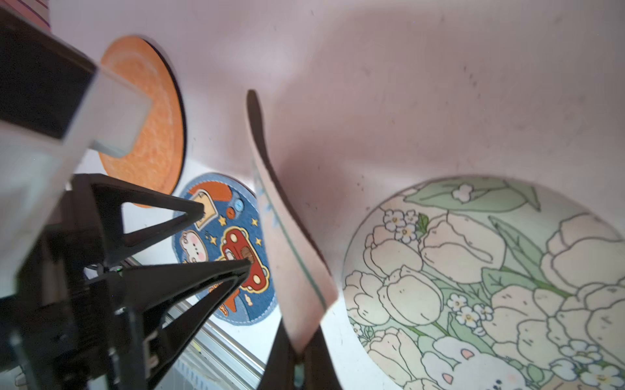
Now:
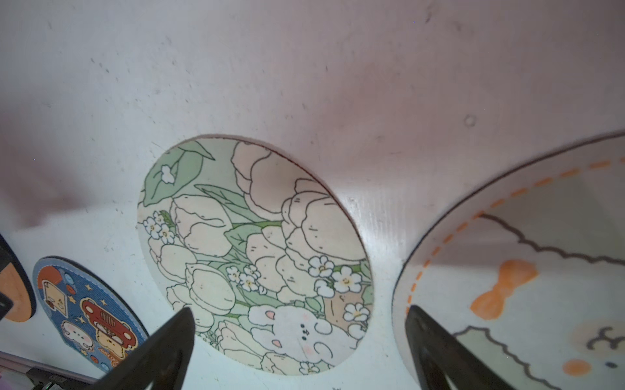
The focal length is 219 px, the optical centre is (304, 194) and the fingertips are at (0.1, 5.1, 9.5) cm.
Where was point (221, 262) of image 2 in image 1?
[451, 286]
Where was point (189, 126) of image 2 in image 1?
[531, 171]
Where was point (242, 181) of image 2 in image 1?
[556, 243]
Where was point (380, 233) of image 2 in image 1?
out of view
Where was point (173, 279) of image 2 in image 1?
[373, 269]
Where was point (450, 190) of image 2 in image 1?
out of view
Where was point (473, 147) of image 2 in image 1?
out of view
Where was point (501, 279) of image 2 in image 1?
out of view
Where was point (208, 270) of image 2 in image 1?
[426, 284]
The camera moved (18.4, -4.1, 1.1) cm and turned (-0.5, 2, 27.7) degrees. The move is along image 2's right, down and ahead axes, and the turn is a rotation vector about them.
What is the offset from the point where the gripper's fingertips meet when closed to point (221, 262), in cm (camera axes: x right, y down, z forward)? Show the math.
In image 1: (451, 286)
Lens distortion: small
Without the rotation = (451, 286) rotated by (0.5, -2, -27.7) degrees = (465, 207)
Parallax in x = 465 - 221 = 244 px
Pixels from centre = 465 - 304 = 161 px
Depth = (focal length * move right - pixels from centre * move ahead) / parallax = (219 * 18.4 - 161 * 1.1) / 244 = (4029.6 - 177.1) / 244 = 3852.5 / 244 = 15.8 cm
Right of the camera ≈ -6.0 cm
Down from the camera ≈ 4.6 cm
Offset = (right, down, depth) - fingertips = (-6.0, 4.6, 15.8) - (0.1, 5.1, 9.5) = (-6.1, -0.5, 6.3) cm
Is that point where the fingertips would close? no
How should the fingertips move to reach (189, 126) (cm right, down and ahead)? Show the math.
In image 1: (531, 171)
Lens distortion: small
Without the rotation = (531, 171) rotated by (0.5, -2, -27.7) degrees = (481, 72)
Parallax in x = 481 - 189 = 292 px
Pixels from centre = 481 - 304 = 177 px
Depth = (focal length * move right - pixels from centre * move ahead) / parallax = (219 * 18.4 - 177 * 1.1) / 292 = (4029.6 - 194.7) / 292 = 3834.9 / 292 = 13.1 cm
Right of the camera ≈ -6.8 cm
Down from the camera ≈ -3.9 cm
Offset = (right, down, depth) - fingertips = (-6.8, -3.9, 13.1) - (0.1, 5.1, 9.5) = (-6.9, -9.0, 3.6) cm
Is that point where the fingertips would close? no
